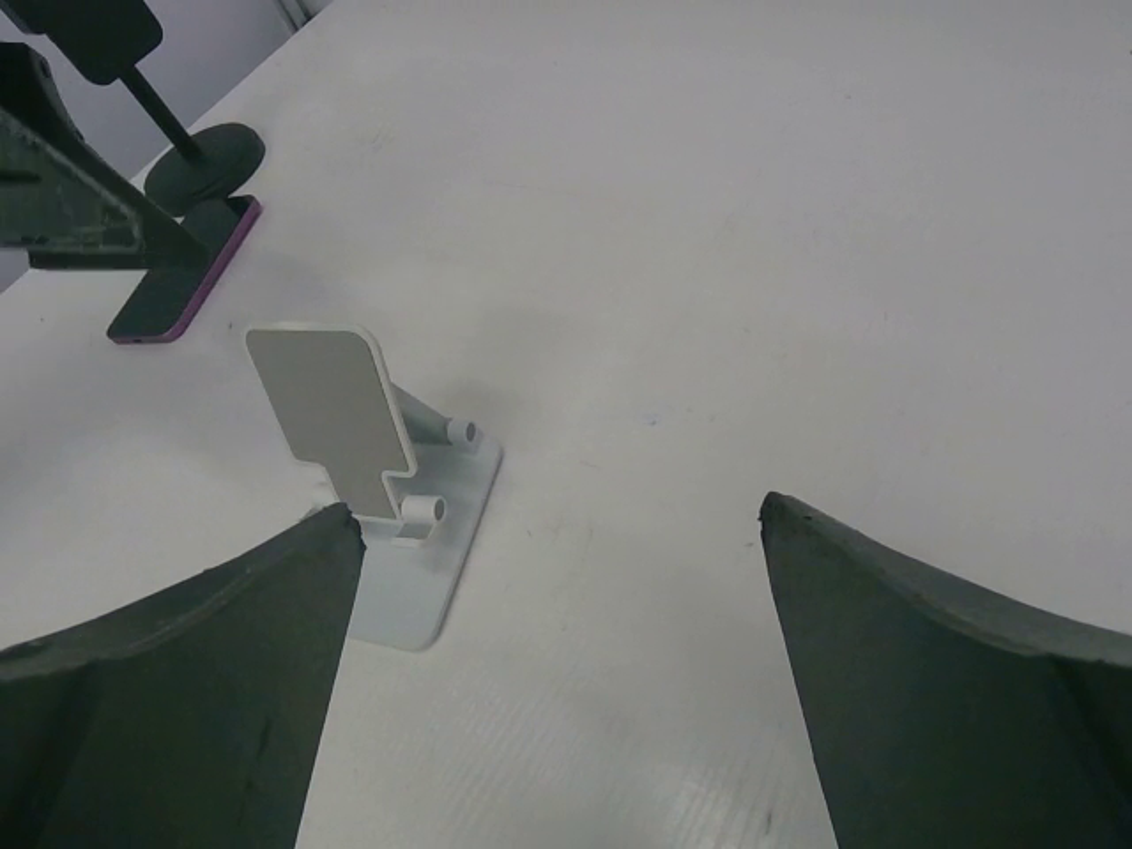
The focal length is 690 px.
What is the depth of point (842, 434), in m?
0.304
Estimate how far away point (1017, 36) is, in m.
0.424
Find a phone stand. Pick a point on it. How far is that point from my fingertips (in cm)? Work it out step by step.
Where the fingertips would meet: pixel (561, 515), depth ≈ 14.9 cm
Phone stand: pixel (395, 437), depth ≈ 26.5 cm
Forward = object depth − fingertip depth = 26.5 − 14.9 = 11.6 cm
Right of the fingertips ≈ -6.5 cm
Down from the fingertips ≈ -1.6 cm
Distance = √(forward² + right² + down²) = √(11.6² + (-6.5)² + (-1.6)²) = 13.4 cm
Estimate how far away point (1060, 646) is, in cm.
7.0
